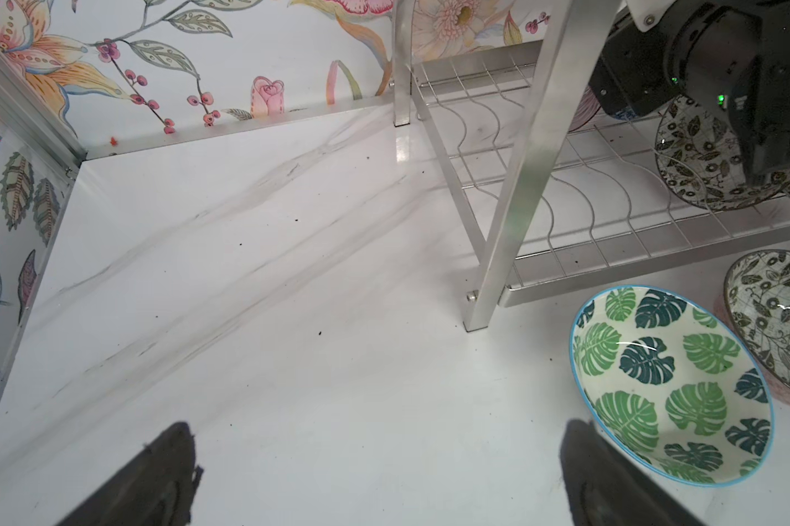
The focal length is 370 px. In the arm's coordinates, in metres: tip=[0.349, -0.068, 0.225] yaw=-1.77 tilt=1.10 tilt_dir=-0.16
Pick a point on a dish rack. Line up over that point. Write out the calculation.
Dish rack: pixel (537, 128)
Going straight down, the gripper lands at: (394, 495)
Error right in the picture: about 0.069 m
Error up in the picture: about 0.114 m
Picture right, in the arm's axes = (cos(yaw), sin(yaw)) = (cos(-1.77), sin(-1.77)) = (-0.198, -0.980)
Picture up, in the arm's axes = (-sin(yaw), cos(yaw)) = (0.980, -0.198)
Move = error right * picture right + error up * picture up = 0.069 * (-0.198, -0.980) + 0.114 * (0.980, -0.198) = (0.098, -0.090) m
New position = tip + move = (0.349, -0.068) + (0.098, -0.090) = (0.447, -0.158) m
Distance to move = sqrt(0.098^2 + (-0.090)^2) = 0.133 m
Lined up before moving (within 0.02 m)? 0.133 >= 0.02, so no
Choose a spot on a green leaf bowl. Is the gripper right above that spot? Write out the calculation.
Green leaf bowl: pixel (670, 386)
Going straight down, the gripper lands at: (394, 495)
Error right in the picture: about 0.215 m
Error up in the picture: about 0.063 m
Picture right, in the arm's axes = (cos(yaw), sin(yaw)) = (cos(-1.77), sin(-1.77)) = (-0.198, -0.980)
Picture up, in the arm's axes = (-sin(yaw), cos(yaw)) = (0.980, -0.198)
Move = error right * picture right + error up * picture up = 0.215 * (-0.198, -0.980) + 0.063 * (0.980, -0.198) = (0.019, -0.223) m
New position = tip + move = (0.349, -0.068) + (0.019, -0.223) = (0.368, -0.291) m
Distance to move = sqrt(0.019^2 + (-0.223)^2) = 0.224 m
Lined up (within 0.02 m)? 0.224 >= 0.02, so no
